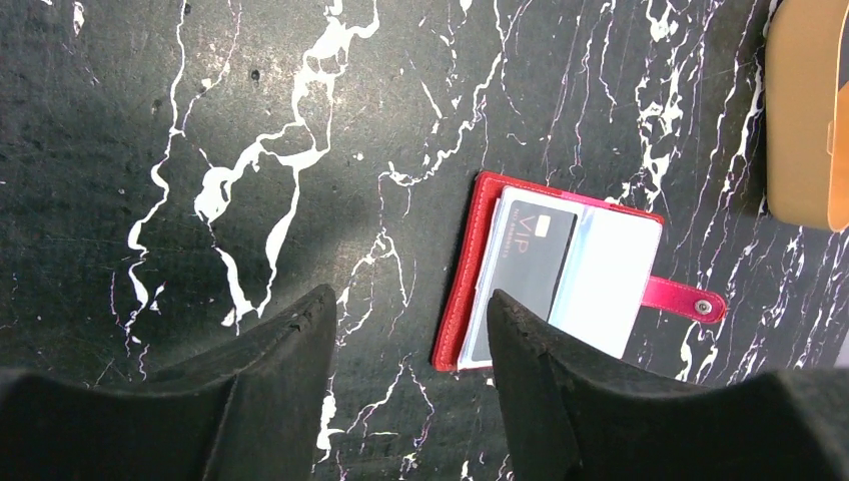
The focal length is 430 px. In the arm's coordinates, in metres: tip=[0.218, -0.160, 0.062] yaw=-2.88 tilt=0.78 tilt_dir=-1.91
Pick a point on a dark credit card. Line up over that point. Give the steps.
Dark credit card: at (538, 229)
Going straight down, the gripper lands at: (356, 260)
Offset right in the picture ~ 0.095 m
Offset up in the picture ~ 0.006 m
Picture right, in the arm's axes = (cos(yaw), sin(yaw)) = (cos(-2.88), sin(-2.88)) = (-0.966, -0.259)
Picture up, in the arm's axes = (-sin(yaw), cos(yaw)) = (0.259, -0.966)
Move = offset right * picture right + offset up * picture up = 0.095 * (-0.966, -0.259) + 0.006 * (0.259, -0.966) = (-0.090, -0.030) m
New position = tip + move = (0.218, -0.160) + (-0.090, -0.030) = (0.128, -0.190) m
Distance to move = sqrt((-0.090)**2 + (-0.030)**2) = 0.095 m
Lined up before moving (within 0.02 m)? 0.095 >= 0.02, so no
